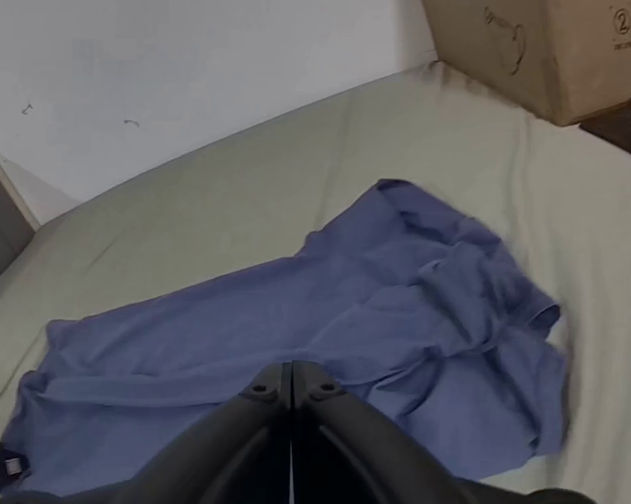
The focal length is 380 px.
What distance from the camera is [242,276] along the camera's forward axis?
1.511 ft

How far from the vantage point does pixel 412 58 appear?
3.209ft

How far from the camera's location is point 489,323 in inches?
10.43

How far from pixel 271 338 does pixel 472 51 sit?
732 mm

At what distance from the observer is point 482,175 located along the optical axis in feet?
1.53

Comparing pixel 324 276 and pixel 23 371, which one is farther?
pixel 23 371

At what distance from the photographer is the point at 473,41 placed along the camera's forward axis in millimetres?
684

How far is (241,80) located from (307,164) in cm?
48.5

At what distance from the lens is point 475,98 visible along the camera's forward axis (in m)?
0.66

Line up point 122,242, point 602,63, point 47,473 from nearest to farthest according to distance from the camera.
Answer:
point 47,473, point 602,63, point 122,242

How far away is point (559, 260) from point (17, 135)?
1.48 meters

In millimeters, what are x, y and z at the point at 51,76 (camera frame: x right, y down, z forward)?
(-821, -531, 902)

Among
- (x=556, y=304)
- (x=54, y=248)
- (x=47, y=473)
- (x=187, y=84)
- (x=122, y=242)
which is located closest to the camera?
(x=556, y=304)

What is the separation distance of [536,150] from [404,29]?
0.67 m

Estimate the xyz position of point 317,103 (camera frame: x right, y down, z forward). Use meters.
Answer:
(0.010, -0.410, 0.997)

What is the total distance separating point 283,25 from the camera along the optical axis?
904 millimetres

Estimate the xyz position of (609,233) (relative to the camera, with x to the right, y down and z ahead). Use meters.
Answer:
(0.298, -0.010, 0.313)

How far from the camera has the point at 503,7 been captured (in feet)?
1.63

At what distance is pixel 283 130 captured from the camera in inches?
35.64

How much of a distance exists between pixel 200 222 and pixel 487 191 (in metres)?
0.47

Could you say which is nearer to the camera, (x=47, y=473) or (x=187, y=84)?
(x=47, y=473)

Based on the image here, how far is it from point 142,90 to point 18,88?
1.531 ft

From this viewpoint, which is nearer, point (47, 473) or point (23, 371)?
point (47, 473)
